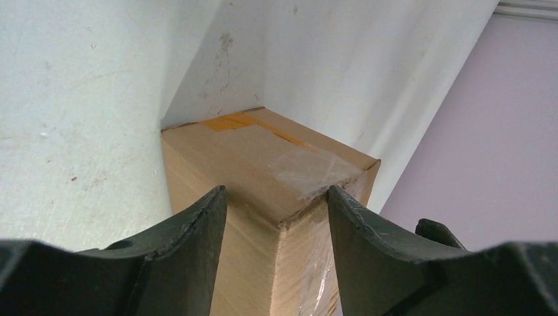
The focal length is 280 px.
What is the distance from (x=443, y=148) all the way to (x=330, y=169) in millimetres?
649

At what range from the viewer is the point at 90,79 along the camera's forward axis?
6.00 inches

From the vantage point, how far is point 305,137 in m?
0.196

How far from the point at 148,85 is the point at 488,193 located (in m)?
0.721

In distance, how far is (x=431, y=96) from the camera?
58.8cm

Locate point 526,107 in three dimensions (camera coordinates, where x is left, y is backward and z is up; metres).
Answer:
(-0.543, -0.620, 0.113)

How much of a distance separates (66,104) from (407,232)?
174 millimetres

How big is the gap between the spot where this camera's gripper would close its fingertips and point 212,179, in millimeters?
37

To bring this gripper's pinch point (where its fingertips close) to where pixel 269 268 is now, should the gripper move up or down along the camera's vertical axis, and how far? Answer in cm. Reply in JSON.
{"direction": "down", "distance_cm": 3.7}

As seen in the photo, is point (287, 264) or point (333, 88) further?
point (333, 88)

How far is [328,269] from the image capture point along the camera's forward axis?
0.187 meters

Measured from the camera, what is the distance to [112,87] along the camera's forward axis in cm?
16.2

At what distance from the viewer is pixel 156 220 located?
227 mm

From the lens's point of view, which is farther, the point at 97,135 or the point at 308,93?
the point at 308,93

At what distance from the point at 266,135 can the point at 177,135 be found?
60 mm

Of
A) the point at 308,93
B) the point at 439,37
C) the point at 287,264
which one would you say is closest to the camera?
the point at 287,264

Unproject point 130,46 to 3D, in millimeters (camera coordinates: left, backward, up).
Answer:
(85, -159, 64)

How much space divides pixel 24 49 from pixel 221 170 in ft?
0.350

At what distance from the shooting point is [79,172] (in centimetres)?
17.0

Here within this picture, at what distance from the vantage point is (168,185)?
0.216 m

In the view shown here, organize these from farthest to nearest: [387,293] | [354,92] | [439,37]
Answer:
[439,37]
[354,92]
[387,293]

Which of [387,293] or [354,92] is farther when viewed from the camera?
[354,92]

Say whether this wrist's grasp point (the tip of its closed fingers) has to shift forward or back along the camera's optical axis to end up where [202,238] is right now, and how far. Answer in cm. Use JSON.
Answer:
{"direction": "back", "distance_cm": 4.9}

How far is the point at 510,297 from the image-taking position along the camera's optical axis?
3.6 cm

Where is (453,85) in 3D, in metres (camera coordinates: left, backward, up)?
(-0.434, -0.705, 0.185)

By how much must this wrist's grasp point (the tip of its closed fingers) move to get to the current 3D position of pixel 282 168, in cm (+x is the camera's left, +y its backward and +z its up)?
(-0.3, -1.2, 1.2)

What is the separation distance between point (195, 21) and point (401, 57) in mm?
331
